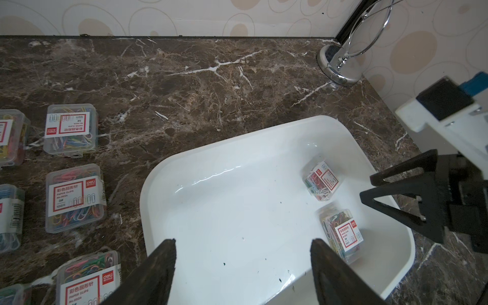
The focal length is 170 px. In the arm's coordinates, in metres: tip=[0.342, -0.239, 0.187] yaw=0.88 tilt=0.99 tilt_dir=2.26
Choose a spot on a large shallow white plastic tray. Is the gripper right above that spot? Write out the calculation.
Large shallow white plastic tray: at (226, 198)
Going straight down, the gripper lands at: (208, 249)
Error right in the image ≈ 0.023 m
Error up in the image ≈ 0.067 m
Image right, in the arm's axes = (cos(yaw), sin(yaw)) = (cos(0.88), sin(0.88)) = (0.637, 0.771)
Image up, in the arm's axes = (-sin(yaw), cos(yaw)) = (-0.771, 0.637)
Move = error right × image right + error up × image up = 0.023 × (0.637, 0.771) + 0.067 × (-0.771, 0.637) = (-0.037, 0.060) m
Goal = tip + move = (0.342, -0.239) + (-0.037, 0.060) = (0.305, -0.179) m
Distance to move = √((-0.037)² + 0.060²) = 0.070 m
Lined up (within 0.02 m)? 0.070 ≥ 0.02, so no
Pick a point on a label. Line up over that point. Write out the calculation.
Label: at (65, 124)
Going straight down, the gripper lands at: (208, 249)
Error right in the image ≈ -0.209 m
Error up in the image ≈ 0.141 m
Image right, in the arm's axes = (cos(yaw), sin(yaw)) = (cos(0.88), sin(0.88)) = (0.637, 0.771)
Image up, in the arm's axes = (-sin(yaw), cos(yaw)) = (-0.771, 0.637)
Move = error right × image right + error up × image up = -0.209 × (0.637, 0.771) + 0.141 × (-0.771, 0.637) = (-0.242, -0.071) m
Goal = tip + move = (0.342, -0.239) + (-0.242, -0.071) = (0.100, -0.310) m
Distance to move = √((-0.242)² + (-0.071)²) = 0.252 m
Lined up to begin with (within 0.02 m)? 0.252 ≥ 0.02, so no
